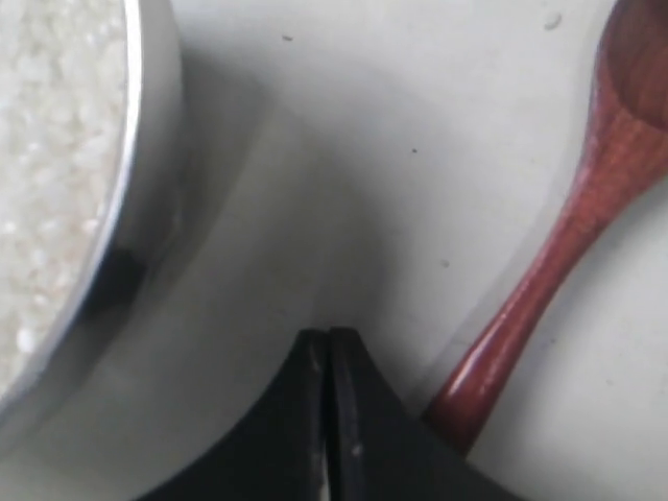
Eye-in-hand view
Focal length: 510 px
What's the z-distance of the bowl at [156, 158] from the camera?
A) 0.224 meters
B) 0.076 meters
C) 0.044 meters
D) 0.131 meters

B) 0.076 meters

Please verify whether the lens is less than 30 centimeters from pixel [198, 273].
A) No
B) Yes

B) Yes

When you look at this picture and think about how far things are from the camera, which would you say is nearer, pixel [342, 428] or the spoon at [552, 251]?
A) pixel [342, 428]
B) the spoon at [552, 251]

A) pixel [342, 428]

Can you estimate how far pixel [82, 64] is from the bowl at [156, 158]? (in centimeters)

2.2 centimeters.

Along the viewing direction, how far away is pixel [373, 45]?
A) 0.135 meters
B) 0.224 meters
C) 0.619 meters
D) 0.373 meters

A) 0.135 meters

